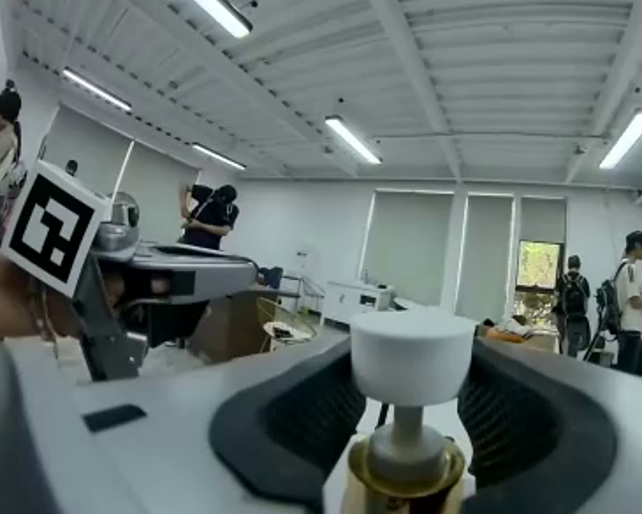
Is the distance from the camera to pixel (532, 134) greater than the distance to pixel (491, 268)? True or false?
False.
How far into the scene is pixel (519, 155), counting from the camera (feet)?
Pixel (519, 155) appears at a camera distance of 8.6 ft.
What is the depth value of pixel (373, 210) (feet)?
Pixel (373, 210) lies at roughly 15.3 ft from the camera.
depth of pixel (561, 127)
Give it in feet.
In this image, the depth of pixel (561, 127) is roughly 5.8 ft.
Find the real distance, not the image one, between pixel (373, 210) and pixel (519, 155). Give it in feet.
Measured in 3D, the distance from pixel (373, 210) to pixel (519, 155) is 8.7 ft.
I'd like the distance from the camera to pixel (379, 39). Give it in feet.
The camera is separated from pixel (379, 39) by 5.4 ft.
